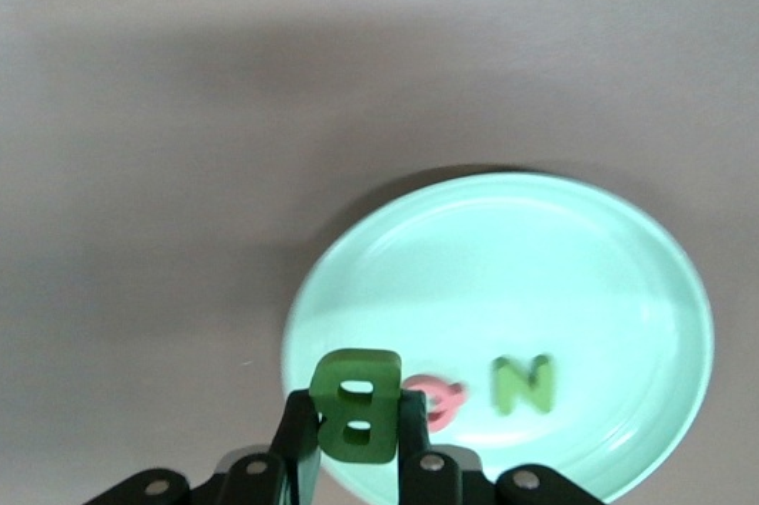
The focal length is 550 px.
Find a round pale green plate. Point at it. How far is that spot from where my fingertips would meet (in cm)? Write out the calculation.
Where the fingertips would meet: pixel (357, 420), depth ≈ 16.4 cm
Round pale green plate: pixel (473, 270), depth ≈ 26.4 cm
Forward = object depth - fingertip depth = 26.4 - 16.4 = 10.0 cm
Right of the fingertips ≈ 4.9 cm
Down from the fingertips ≈ -3.5 cm
Distance = √(forward² + right² + down²) = √(10.0² + 4.9² + (-3.5)²) = 11.7 cm
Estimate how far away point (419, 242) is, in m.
0.259
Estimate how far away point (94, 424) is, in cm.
30.9
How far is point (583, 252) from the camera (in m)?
0.257
